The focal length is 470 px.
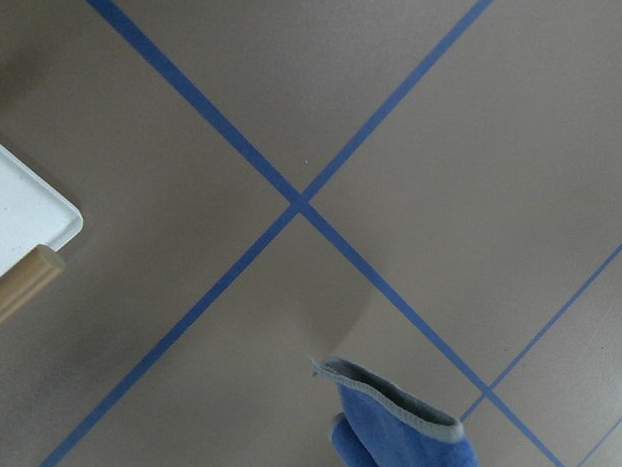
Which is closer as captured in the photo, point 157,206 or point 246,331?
point 157,206

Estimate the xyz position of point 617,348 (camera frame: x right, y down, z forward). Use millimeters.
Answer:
(458, 172, 699)

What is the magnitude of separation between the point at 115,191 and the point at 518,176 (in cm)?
36.5

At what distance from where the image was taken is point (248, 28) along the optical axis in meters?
0.29

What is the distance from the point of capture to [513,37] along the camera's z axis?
390 mm

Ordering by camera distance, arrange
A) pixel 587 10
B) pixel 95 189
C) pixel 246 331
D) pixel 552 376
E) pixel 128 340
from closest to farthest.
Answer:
pixel 95 189 < pixel 128 340 < pixel 246 331 < pixel 587 10 < pixel 552 376

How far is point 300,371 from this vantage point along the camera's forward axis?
1.405ft

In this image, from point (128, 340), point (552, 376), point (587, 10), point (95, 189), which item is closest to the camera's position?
point (95, 189)

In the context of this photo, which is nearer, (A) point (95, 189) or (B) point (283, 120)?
(A) point (95, 189)

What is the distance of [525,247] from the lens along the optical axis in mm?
507

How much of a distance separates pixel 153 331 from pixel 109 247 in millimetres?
75

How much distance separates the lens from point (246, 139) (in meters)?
0.32

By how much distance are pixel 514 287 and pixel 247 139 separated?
361mm

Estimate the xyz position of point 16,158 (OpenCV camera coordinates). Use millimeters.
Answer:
(-167, -42, 264)

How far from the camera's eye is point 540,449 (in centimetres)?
71.8

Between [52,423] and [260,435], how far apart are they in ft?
0.58

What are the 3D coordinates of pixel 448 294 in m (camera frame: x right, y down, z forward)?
(0.140, 0.062, 0.479)

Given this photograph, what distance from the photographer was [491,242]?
477mm

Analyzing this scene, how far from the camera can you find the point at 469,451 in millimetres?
308

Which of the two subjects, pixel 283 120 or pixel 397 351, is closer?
pixel 283 120

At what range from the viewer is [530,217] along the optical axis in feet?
1.61

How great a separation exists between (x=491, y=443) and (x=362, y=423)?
39.6 cm

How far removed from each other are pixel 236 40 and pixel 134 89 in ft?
0.23
